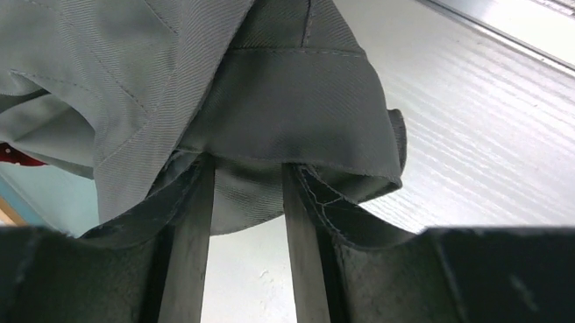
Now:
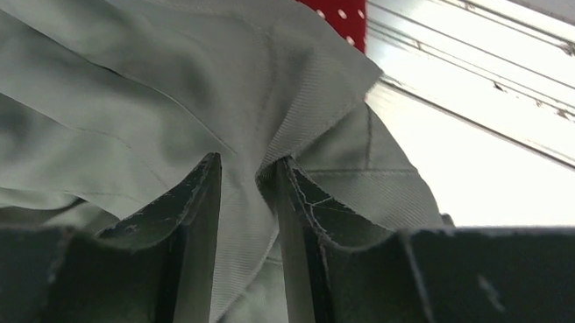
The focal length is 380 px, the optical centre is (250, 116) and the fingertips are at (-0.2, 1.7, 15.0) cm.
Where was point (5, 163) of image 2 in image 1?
out of view
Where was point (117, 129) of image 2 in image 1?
[59, 3]
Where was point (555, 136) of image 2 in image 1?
out of view
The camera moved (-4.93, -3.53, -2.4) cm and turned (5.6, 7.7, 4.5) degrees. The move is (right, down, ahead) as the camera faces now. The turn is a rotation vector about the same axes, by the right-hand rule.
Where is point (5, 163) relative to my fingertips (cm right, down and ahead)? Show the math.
In image 1: out of view, so can't triangulate
Estimated depth ≈ 18.9 cm
Right of the camera = (x - centre x) · depth / focal length = (5 - 250) · 18.9 / 380 = -12.2 cm
Down from the camera = (y - centre y) · depth / focal length = (163 - 116) · 18.9 / 380 = 2.3 cm
From the fingertips = (right, down, depth) - fingertips = (-12.2, 2.3, 18.9) - (-0.2, 1.7, 15.0) = (-12.0, 0.6, 3.9) cm
Would the fingertips close on that exact spot? no
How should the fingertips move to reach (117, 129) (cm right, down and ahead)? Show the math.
In image 1: (59, 3)
Lens distortion: small
Corrected for the turn = (59, 3) rotated by (-5.6, -7.7, -4.5) degrees = (-12, 53)
Disparity in x = -12 - 117 = -129 px
Pixels from centre = -12 - 250 = -262 px
Depth = (focal length · move right - pixels from centre · move ahead) / disparity = (380 · (-4.93) - (-262) · (-2.4)) / (-129) = (-1873.4 - 628.8) / (-129) = -2502.2 / (-129) = 19.4 cm
Right of the camera = (x - centre x) · depth / focal length = (117 - 250) · 19.4 / 380 = -6.8 cm
Down from the camera = (y - centre y) · depth / focal length = (129 - 116) · 19.4 / 380 = 0.7 cm
From the fingertips = (right, down, depth) - fingertips = (-6.8, 0.7, 19.4) - (-0.2, 1.7, 15.0) = (-6.6, -1.0, 4.4) cm
Would the fingertips close on that exact spot? no
